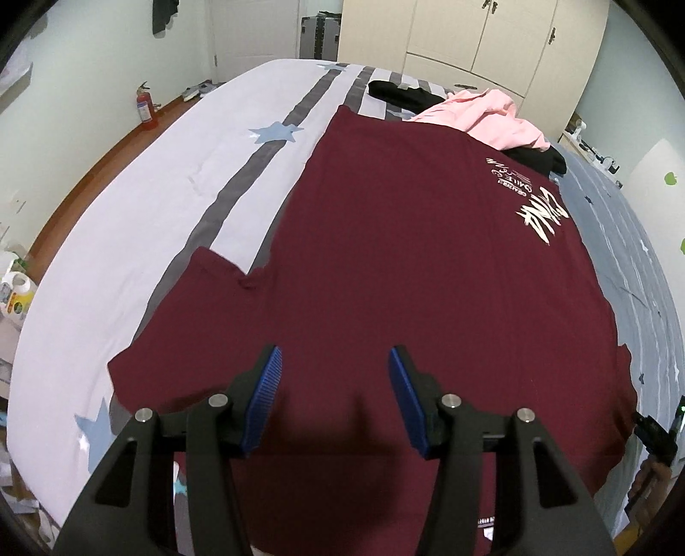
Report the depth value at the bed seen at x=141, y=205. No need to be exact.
Approximately 33 centimetres
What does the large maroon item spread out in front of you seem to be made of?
Fabric
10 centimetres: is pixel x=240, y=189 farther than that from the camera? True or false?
True
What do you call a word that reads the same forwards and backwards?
A palindrome
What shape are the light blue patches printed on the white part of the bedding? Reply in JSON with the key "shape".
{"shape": "star"}
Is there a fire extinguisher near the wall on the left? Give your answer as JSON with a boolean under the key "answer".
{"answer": true}
